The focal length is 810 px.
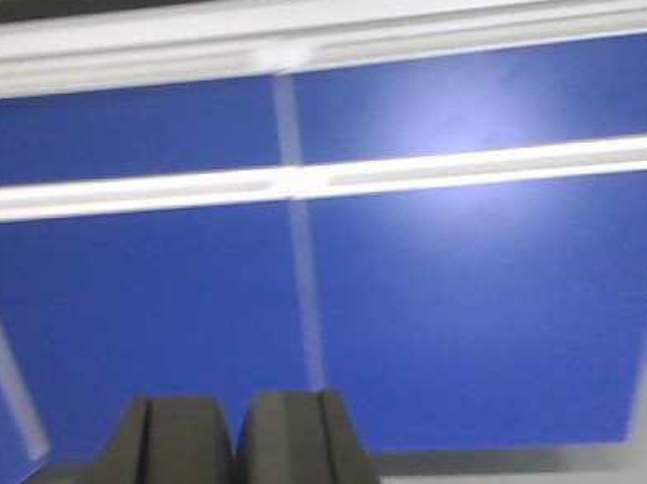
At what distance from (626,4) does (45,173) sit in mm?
570

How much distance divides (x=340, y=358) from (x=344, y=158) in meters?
0.281

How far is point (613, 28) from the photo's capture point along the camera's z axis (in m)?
0.752

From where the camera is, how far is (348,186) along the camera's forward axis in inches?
33.25

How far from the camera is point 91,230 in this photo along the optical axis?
864 millimetres

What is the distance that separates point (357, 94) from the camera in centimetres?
78.1

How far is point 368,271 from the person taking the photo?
0.910 m

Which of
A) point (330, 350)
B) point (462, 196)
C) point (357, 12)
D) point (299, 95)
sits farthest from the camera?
point (330, 350)

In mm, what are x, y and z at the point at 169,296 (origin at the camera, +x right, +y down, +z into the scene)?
(-177, 63, 923)

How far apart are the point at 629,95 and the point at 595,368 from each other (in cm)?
36.0

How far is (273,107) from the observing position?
2.581 ft

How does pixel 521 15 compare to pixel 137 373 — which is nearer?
pixel 521 15

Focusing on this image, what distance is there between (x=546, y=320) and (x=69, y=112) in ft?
1.890

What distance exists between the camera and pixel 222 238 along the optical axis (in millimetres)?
876

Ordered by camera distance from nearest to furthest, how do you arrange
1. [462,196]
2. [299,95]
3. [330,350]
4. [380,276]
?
[299,95] → [462,196] → [380,276] → [330,350]

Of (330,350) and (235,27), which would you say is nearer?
(235,27)

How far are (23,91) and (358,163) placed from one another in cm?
33.8

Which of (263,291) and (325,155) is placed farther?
(263,291)

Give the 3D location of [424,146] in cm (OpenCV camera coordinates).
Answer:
(9.9, -9.4, 81.8)

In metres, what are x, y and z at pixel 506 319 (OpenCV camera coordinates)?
(0.207, 0.088, 0.959)

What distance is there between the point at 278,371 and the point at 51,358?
11.13 inches

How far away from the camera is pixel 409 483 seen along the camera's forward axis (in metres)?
1.168

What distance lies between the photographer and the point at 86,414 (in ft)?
3.432
